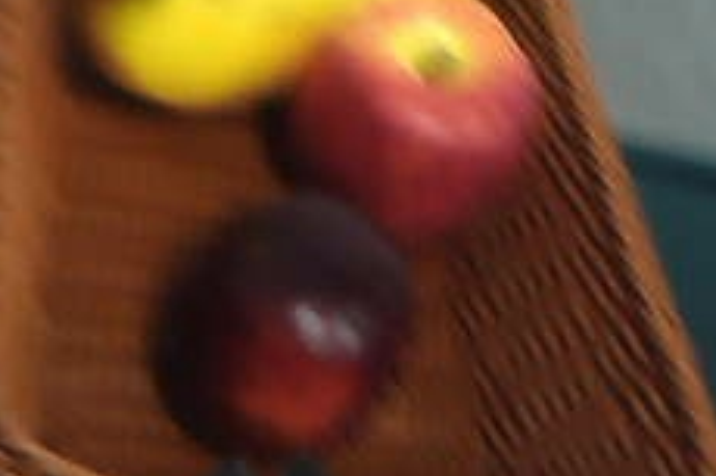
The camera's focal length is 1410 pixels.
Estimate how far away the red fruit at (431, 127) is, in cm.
39.8
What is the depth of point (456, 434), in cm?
39.7
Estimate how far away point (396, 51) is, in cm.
39.4
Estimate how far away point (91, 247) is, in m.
0.389
